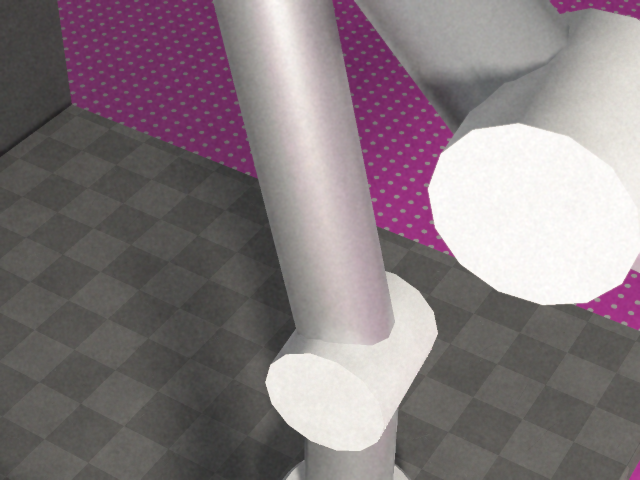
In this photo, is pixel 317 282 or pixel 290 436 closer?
pixel 317 282

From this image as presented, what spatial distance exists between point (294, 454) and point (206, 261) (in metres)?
0.258

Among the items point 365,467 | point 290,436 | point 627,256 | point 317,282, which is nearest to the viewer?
point 627,256

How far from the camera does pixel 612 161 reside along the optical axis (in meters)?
0.477

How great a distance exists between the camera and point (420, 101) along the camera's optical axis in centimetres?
273.8

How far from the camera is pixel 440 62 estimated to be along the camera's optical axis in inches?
21.04

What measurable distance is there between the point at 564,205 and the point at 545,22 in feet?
0.272

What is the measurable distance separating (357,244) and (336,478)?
8.20 inches

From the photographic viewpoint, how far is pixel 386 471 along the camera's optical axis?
934mm

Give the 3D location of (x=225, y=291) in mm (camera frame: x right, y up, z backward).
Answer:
(-90, -49, -1222)

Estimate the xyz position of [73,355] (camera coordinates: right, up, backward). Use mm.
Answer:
(-222, -104, -1156)

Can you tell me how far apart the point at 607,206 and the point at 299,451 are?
0.630m

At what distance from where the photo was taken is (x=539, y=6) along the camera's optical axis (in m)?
0.533

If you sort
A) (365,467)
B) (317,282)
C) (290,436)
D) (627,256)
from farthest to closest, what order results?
(290,436)
(365,467)
(317,282)
(627,256)

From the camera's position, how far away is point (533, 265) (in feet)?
1.707

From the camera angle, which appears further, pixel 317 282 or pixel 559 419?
pixel 559 419

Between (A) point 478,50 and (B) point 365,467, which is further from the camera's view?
(B) point 365,467

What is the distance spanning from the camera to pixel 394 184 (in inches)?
99.19

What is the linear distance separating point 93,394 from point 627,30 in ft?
2.320

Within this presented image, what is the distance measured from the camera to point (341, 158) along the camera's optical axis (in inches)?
30.09

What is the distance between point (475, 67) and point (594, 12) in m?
0.062

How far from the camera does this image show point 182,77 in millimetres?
2799

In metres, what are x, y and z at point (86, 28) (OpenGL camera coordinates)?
(-0.536, 0.486, -2.949)
